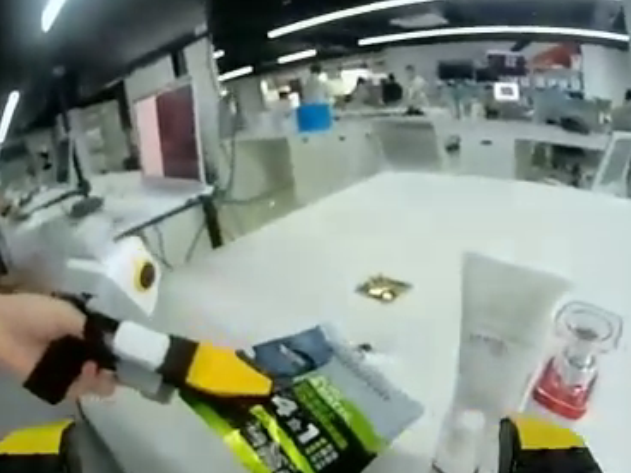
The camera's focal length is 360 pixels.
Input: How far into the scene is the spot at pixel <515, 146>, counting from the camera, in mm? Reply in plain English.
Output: The spot at pixel <515, 146> appears at a camera distance of 2078 mm.
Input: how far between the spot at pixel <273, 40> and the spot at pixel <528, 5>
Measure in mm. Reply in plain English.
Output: distance from the spot at pixel <273, 40> to the spot at pixel <528, 5> is roughly 3804 mm
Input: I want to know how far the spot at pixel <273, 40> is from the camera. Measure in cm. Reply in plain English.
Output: The spot at pixel <273, 40> lies at roughly 492.5 cm from the camera.
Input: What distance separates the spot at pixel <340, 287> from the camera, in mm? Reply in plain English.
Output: From the lens, the spot at pixel <340, 287> is about 556 mm away.
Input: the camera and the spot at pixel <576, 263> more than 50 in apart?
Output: No
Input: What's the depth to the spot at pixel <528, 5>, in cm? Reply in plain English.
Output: Seen from the camera, the spot at pixel <528, 5> lies at a depth of 359.9 cm.
